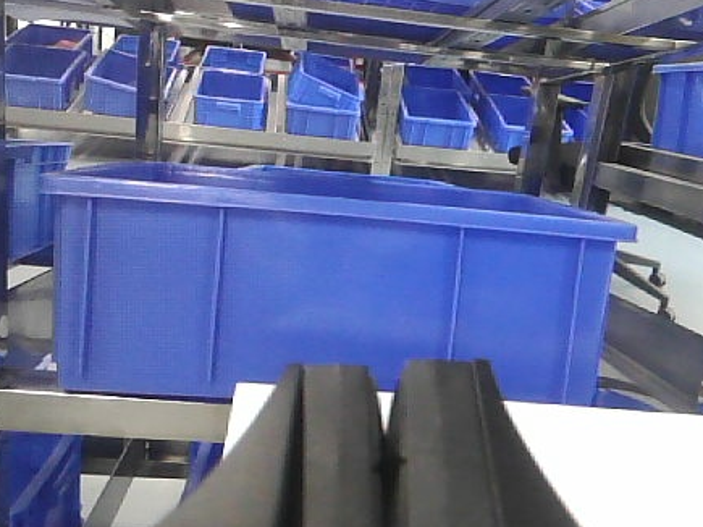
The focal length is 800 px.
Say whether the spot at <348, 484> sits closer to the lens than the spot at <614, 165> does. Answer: Yes.
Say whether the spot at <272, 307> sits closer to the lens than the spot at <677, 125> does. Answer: Yes.
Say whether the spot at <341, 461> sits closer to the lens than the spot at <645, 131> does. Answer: Yes.
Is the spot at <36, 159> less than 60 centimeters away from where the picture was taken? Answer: No.
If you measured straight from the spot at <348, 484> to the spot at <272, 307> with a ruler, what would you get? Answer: 55.2 centimeters.
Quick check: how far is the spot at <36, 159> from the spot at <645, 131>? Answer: 94.7 centimeters.
